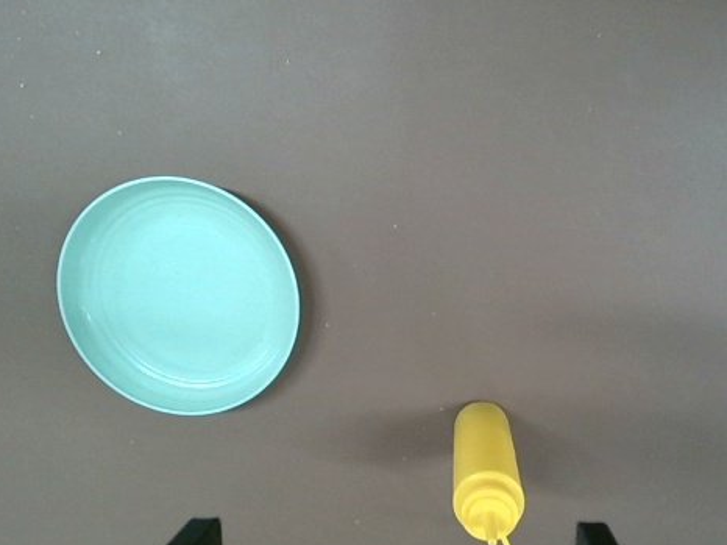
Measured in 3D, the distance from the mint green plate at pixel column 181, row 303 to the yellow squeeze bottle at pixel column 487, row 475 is 297 millimetres.
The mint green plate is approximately 199 millimetres in width.
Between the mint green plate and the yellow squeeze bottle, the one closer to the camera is the yellow squeeze bottle.
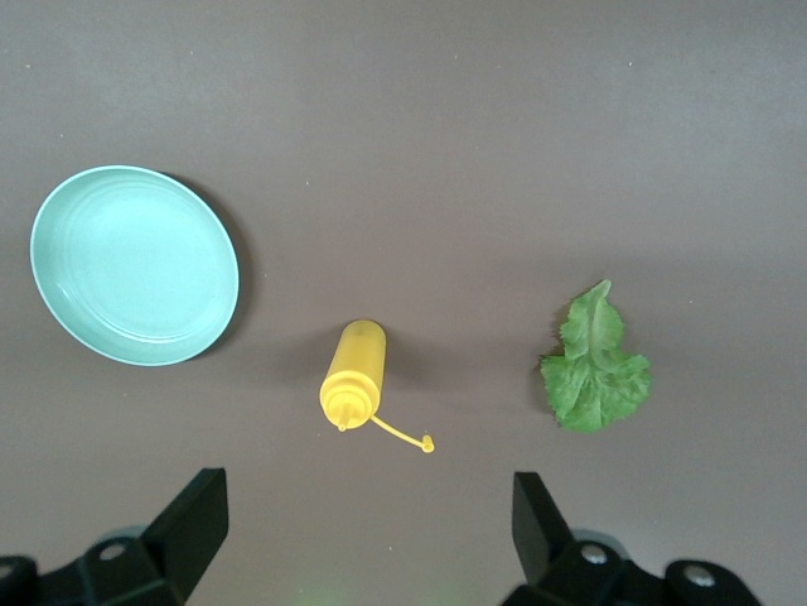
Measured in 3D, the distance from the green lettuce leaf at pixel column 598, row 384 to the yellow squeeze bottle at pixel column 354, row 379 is 288 millimetres.
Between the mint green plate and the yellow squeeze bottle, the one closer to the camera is the yellow squeeze bottle.
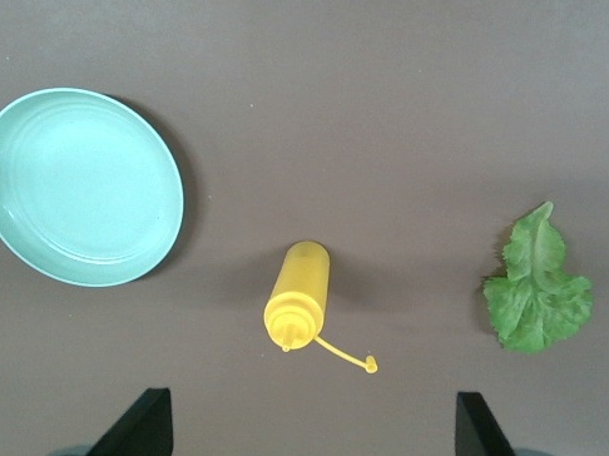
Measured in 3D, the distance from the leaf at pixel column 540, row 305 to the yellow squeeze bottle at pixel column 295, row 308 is 292 millimetres.
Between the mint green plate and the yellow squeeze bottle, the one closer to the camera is the yellow squeeze bottle.
